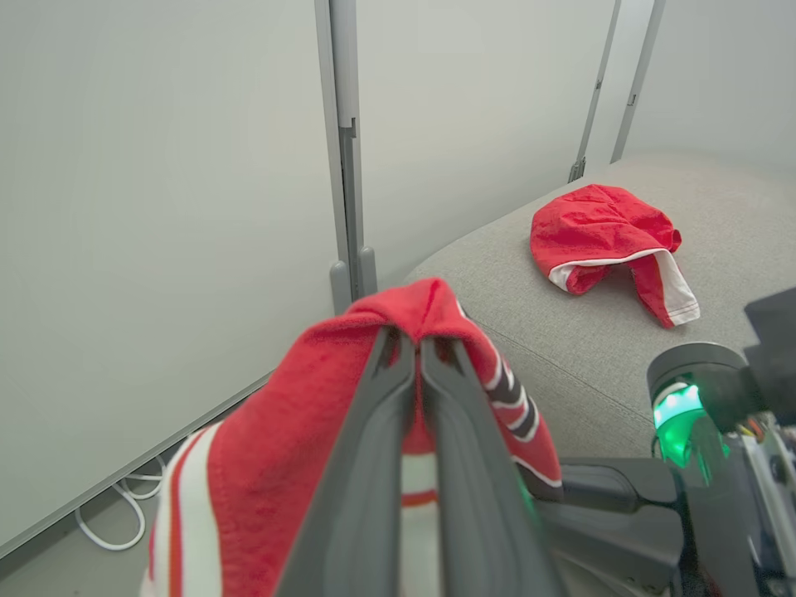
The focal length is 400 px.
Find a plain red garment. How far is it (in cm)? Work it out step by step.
Position in the image: (599, 229)
Edge pixels: (534, 218), (679, 270)
Size in pixels = √((679 - 534)² + (270 - 218)²) = 154 px
Real size ≈ 20.1 cm
Depth = focal length · real size / size in pixels = 400 · 20.1 / 154 = 52.2 cm
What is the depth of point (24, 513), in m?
0.509
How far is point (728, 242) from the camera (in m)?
0.620
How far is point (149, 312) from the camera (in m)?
0.551
